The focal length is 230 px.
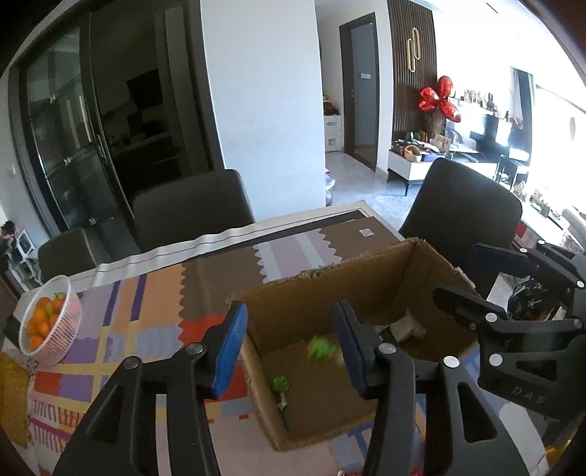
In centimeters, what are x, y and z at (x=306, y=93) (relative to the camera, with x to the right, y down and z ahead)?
(9.1, -84.6, 101.7)

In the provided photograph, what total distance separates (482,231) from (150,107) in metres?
3.73

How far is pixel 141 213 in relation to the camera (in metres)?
0.58

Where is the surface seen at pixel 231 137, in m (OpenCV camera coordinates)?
(-0.313, -0.595, 1.075)

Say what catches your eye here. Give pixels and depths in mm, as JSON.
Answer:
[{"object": "open cardboard box", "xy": [385, 267], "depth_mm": 255}, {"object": "green lollipop", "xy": [322, 348], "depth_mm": 281}]

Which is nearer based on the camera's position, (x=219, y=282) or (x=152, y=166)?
(x=219, y=282)

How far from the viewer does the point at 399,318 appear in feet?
1.03

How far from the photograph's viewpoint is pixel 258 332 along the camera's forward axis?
0.26 m

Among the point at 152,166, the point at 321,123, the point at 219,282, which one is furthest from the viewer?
the point at 152,166

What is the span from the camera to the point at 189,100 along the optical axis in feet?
3.22

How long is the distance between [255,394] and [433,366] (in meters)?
0.12

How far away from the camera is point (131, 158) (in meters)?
2.44

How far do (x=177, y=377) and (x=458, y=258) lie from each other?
0.78 m

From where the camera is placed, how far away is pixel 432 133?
6.389 feet

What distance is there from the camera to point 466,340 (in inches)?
7.36

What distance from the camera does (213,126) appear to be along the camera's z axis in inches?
39.52

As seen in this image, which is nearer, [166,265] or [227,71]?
[166,265]

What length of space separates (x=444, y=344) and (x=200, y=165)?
1.47m
